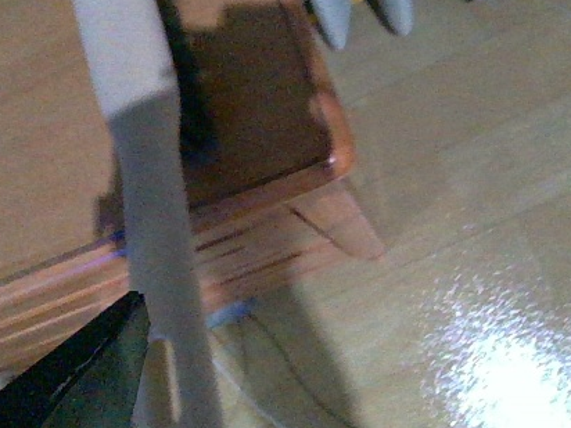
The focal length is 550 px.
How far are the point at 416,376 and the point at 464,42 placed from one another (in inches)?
19.21

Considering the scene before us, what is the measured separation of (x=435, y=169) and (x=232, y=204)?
55.4 centimetres

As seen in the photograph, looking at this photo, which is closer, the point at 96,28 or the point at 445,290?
the point at 96,28

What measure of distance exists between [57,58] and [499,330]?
0.612 m

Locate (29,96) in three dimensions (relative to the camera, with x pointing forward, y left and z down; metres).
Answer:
(0.328, 0.148, -0.069)

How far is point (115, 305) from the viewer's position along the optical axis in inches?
3.80

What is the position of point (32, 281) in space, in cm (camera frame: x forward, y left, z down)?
(30.5, 13.4, 3.6)

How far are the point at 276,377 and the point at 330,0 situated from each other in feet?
1.733

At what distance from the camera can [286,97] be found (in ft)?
0.932

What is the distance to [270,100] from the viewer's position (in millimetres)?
286

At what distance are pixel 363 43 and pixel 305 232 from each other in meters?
0.526

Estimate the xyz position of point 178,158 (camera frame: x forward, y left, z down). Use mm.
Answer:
(228, 43, -23)

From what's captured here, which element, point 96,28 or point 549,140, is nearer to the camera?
point 96,28

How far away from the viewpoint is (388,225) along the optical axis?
0.779 meters

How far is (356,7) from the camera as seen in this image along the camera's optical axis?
0.858 meters

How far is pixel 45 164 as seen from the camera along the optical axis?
1.033 feet

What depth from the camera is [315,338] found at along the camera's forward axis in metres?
0.772

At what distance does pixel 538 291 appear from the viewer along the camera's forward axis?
0.704 metres

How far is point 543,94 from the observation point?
756 millimetres

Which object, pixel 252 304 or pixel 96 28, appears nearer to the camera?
pixel 96 28

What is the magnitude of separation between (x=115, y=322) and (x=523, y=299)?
2.327 feet
